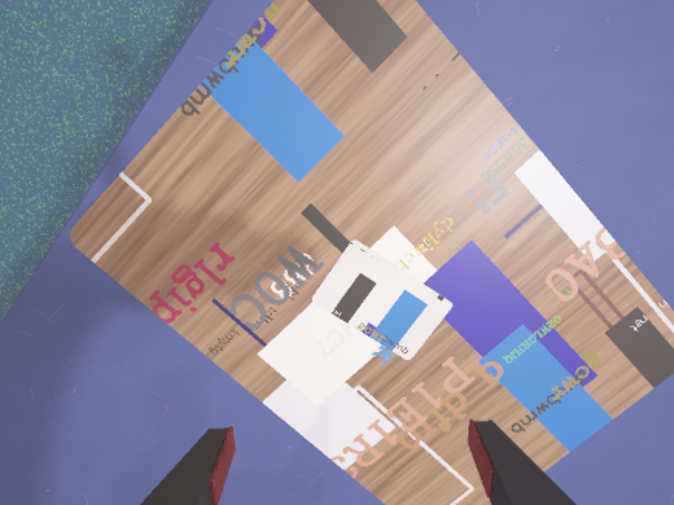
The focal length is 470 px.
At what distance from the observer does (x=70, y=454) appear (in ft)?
1.203

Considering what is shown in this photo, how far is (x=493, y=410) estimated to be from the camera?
352 millimetres

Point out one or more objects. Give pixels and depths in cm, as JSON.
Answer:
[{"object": "card", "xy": [381, 300], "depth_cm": 32.9}]

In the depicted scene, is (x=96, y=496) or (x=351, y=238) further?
(x=96, y=496)

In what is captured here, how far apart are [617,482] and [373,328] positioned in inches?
9.62

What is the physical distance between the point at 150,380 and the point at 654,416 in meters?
0.384

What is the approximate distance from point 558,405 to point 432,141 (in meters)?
0.223

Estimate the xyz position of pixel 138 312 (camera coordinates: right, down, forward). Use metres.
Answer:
(-0.138, 0.042, 0.335)

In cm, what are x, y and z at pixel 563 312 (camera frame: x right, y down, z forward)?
(16.3, 4.3, 33.0)

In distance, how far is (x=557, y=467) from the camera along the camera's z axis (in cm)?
36.6

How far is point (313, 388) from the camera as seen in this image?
34.9 centimetres

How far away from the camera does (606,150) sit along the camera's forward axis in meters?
0.301

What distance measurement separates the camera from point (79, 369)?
34.7 cm

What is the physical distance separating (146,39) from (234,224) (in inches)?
30.47

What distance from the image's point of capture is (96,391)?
0.352m

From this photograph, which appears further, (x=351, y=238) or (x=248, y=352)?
(x=248, y=352)

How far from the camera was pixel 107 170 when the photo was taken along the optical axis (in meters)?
0.309

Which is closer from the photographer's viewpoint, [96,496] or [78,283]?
[78,283]
